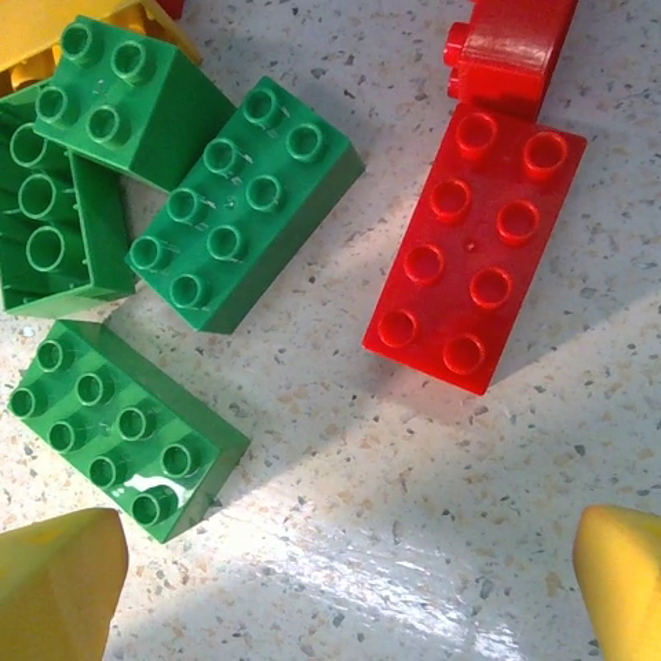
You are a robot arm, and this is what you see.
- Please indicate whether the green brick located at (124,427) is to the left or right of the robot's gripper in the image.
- Left
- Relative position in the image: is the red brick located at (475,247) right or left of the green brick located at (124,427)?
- Right
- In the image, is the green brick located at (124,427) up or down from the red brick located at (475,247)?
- Down
